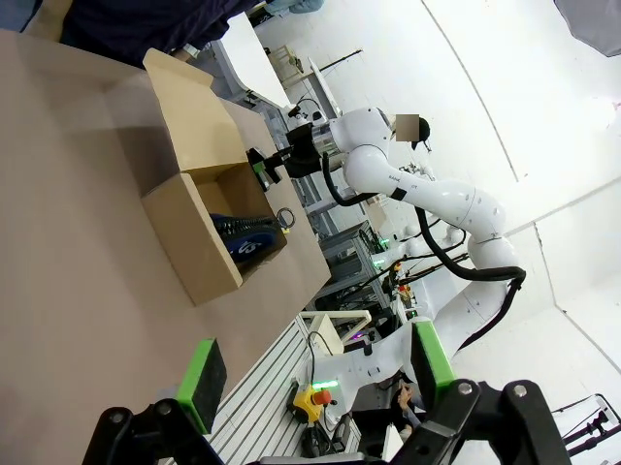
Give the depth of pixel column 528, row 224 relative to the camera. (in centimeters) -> 379.3
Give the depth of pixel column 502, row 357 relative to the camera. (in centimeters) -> 351.4
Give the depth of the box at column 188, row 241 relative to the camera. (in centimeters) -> 47.7
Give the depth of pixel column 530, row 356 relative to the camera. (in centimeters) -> 319.9
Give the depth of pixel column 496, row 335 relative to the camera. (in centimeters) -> 405.7
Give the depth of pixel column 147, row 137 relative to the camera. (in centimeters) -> 54.0
